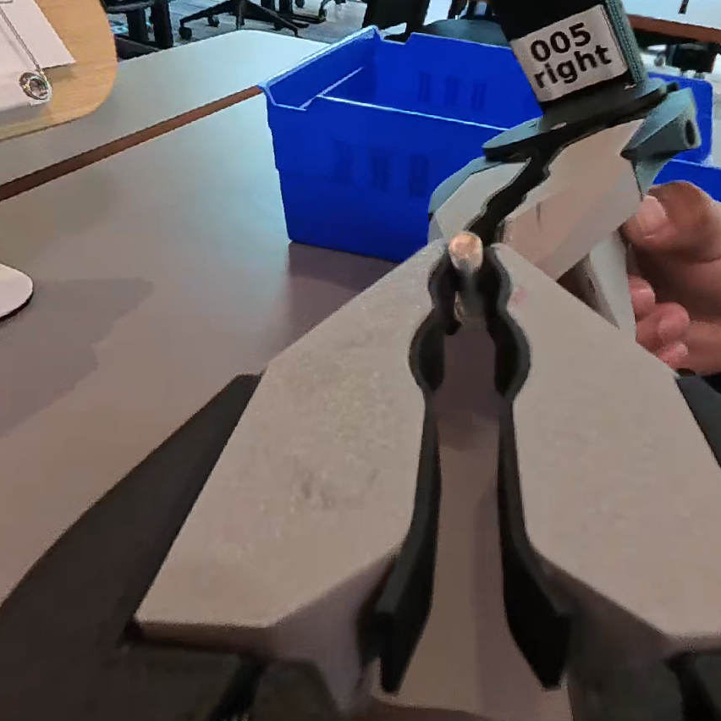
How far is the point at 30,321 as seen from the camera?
38.1cm

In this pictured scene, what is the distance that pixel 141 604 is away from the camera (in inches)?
2.86

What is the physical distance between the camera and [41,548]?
270 millimetres

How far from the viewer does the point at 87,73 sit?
0.36 metres

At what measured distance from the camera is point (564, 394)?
89 millimetres

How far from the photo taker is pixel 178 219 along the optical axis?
0.48 meters

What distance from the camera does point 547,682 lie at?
0.20 m

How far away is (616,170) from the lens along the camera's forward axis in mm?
171
